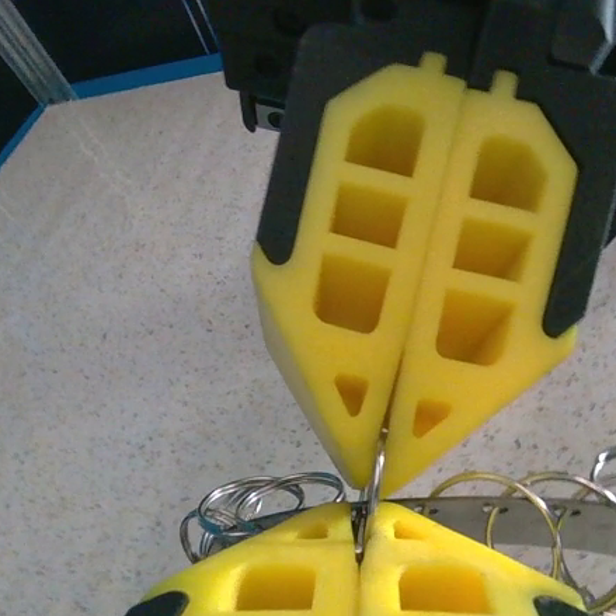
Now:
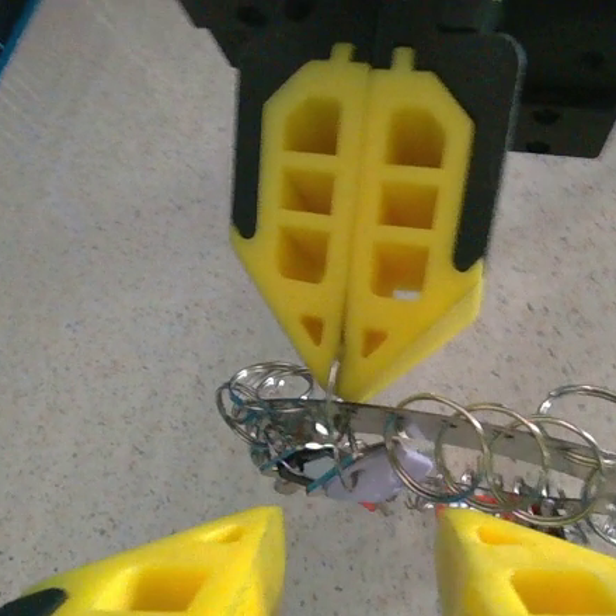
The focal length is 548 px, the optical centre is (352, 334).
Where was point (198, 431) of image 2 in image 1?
[154, 583]
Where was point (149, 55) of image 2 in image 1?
[130, 184]
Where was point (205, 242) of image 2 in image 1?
[175, 368]
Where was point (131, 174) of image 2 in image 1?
[101, 296]
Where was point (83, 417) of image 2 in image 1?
[19, 564]
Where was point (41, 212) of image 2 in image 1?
[0, 332]
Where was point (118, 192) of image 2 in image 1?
[86, 314]
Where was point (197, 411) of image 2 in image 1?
[154, 559]
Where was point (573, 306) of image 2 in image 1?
[562, 443]
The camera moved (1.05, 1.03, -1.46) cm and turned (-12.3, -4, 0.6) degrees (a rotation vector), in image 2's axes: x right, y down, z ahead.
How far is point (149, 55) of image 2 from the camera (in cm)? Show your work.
In image 1: (130, 184)
Lens distortion: small
With the camera's turn undone = (130, 184) rotated by (12.3, 4, -0.6) degrees = (154, 56)
Shift in x = 154 - 149 = 5 px, too small to triangulate
Estimated depth ≈ 55.2 cm
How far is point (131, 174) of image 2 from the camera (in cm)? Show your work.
In image 1: (101, 296)
Lens distortion: small
With the camera's turn undone = (101, 296) rotated by (12.3, 4, -0.6) degrees = (137, 180)
Shift in x = 137 - 131 = 6 px, too small to triangulate
Estimated depth ≈ 48.5 cm
